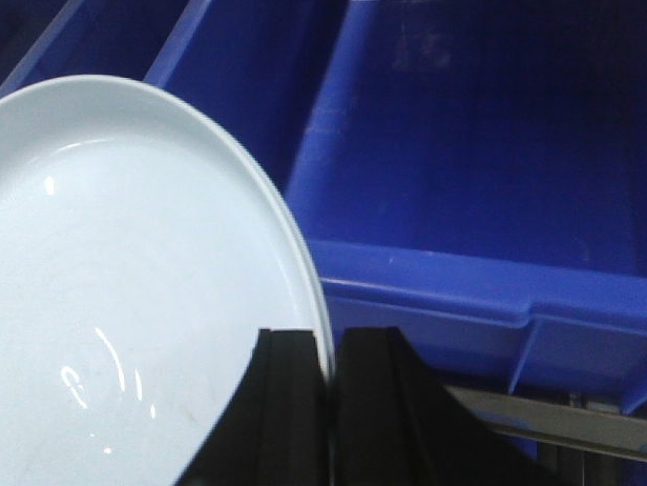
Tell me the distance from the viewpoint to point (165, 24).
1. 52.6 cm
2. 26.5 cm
1. 52.6 cm
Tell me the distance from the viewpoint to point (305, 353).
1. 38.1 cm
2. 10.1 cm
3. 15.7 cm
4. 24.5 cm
2. 10.1 cm
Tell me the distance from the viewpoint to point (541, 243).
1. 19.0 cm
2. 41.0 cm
2. 41.0 cm
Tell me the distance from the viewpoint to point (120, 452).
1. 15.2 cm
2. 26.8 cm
1. 15.2 cm
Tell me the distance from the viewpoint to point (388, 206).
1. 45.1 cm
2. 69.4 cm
1. 45.1 cm
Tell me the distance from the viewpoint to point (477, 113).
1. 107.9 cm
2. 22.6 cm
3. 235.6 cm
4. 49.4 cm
4. 49.4 cm
